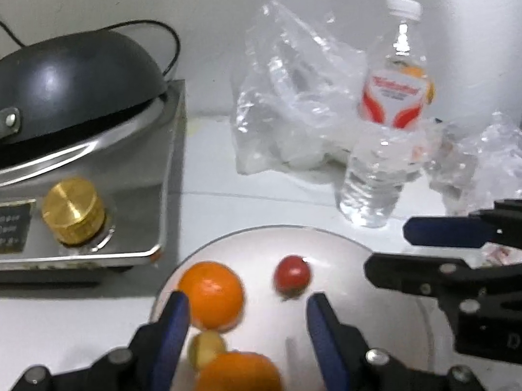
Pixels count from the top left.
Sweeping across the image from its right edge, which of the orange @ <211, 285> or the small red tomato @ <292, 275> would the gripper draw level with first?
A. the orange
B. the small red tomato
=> B. the small red tomato
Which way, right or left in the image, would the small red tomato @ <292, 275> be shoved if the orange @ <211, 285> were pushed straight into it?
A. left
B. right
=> B. right
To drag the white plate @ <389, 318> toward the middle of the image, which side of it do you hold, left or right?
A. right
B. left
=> B. left
